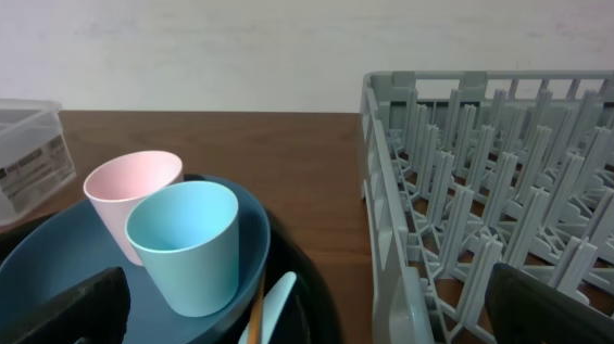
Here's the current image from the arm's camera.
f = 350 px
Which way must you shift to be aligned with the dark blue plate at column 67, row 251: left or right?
left

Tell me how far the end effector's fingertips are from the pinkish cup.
26.2 cm

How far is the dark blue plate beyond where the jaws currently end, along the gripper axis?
16.9 cm

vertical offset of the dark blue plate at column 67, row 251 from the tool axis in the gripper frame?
11.8 cm down

